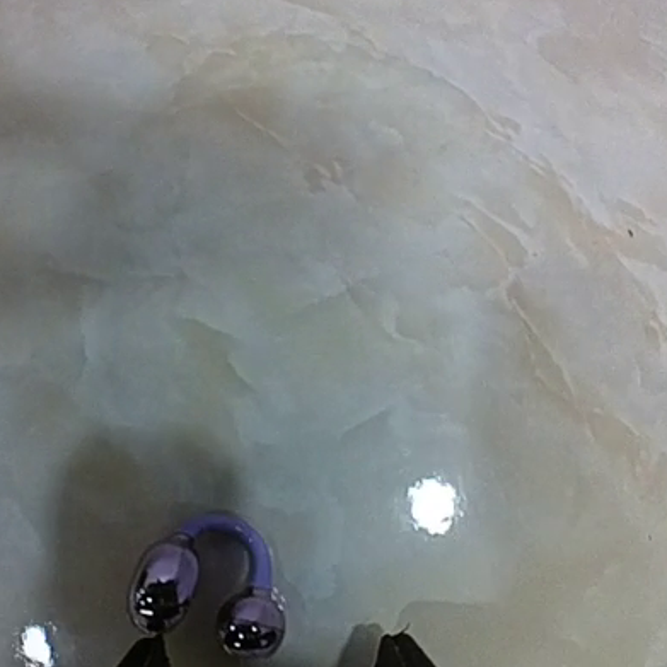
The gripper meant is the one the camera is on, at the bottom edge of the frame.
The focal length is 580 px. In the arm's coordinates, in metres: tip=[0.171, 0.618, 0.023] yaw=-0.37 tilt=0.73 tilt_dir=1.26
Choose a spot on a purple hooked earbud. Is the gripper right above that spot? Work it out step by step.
Purple hooked earbud: pixel (253, 618)
Going straight down, the gripper lands at: (273, 656)
Gap right in the picture ~ -0.003 m
Gap up in the picture ~ 0.008 m
Picture right, in the arm's axes = (cos(yaw), sin(yaw)) = (cos(-0.37), sin(-0.37)) = (0.932, -0.362)
Picture up, in the arm's axes = (-sin(yaw), cos(yaw)) = (0.362, 0.932)
Move = gap right * picture right + gap up * picture up = -0.003 * (0.932, -0.362) + 0.008 * (0.362, 0.932) = (0.000, 0.009) m
New position = tip + move = (0.171, 0.618) + (0.000, 0.009) = (0.171, 0.627) m
Length of the move = sqrt(0.000**2 + 0.009**2) = 0.009 m
Lined up (within 0.02 m)? 0.009 < 0.02, so yes
